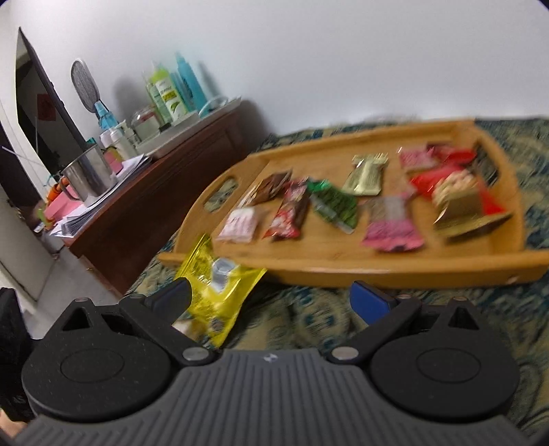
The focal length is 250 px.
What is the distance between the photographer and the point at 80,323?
0.07 meters

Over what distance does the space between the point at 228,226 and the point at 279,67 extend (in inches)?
17.30

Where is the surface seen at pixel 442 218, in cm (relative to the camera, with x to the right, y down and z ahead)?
(11.5, -0.1, 14.5)

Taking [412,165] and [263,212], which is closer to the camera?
[412,165]

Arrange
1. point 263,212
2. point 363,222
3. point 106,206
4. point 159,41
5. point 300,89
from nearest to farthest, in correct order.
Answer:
point 363,222
point 263,212
point 106,206
point 300,89
point 159,41

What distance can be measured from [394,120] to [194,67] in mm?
550

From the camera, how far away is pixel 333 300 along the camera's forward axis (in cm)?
17.7

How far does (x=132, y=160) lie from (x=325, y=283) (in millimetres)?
474

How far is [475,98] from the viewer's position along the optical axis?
0.34m

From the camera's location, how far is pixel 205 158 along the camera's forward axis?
0.52 meters

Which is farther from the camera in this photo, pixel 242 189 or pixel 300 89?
pixel 300 89

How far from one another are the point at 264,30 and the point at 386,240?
1.771ft

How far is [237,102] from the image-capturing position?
59.3cm

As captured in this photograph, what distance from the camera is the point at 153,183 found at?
1.361 feet

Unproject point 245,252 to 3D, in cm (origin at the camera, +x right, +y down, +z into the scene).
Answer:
(-2.7, 3.4, 25.5)

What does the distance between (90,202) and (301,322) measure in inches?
16.76

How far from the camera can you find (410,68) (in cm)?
37.9

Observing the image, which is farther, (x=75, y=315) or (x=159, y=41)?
(x=159, y=41)

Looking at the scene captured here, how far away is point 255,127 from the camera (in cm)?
67.0

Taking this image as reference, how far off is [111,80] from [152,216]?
83.7 cm

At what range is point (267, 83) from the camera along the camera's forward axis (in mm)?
561

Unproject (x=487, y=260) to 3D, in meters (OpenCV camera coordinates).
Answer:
(0.131, 0.025, 0.112)

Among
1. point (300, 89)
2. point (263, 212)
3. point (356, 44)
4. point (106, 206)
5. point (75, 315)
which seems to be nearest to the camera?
point (75, 315)
